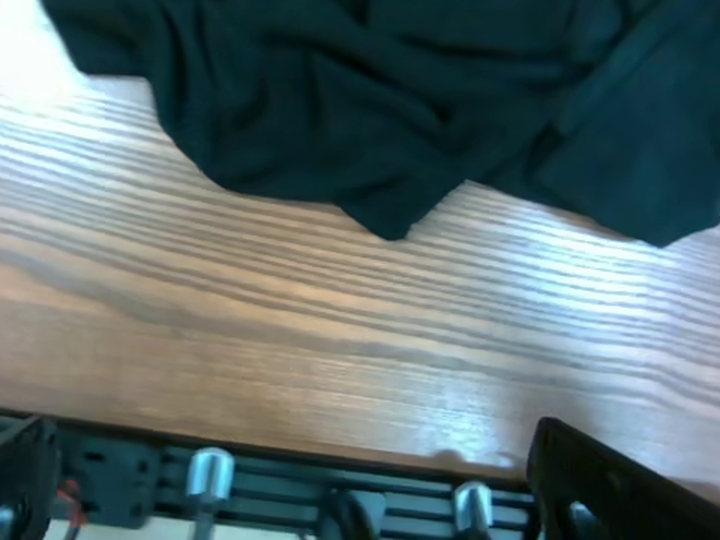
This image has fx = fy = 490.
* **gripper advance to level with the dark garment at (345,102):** 24.5 cm
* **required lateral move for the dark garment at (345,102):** right
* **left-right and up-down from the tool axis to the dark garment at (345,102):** right by 3.0 cm, then up by 3.3 cm
